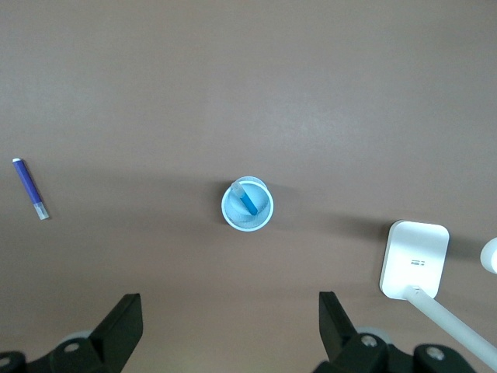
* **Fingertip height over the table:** 449 mm.
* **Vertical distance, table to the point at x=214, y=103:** 0 mm.
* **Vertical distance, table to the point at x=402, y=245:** 16 mm.
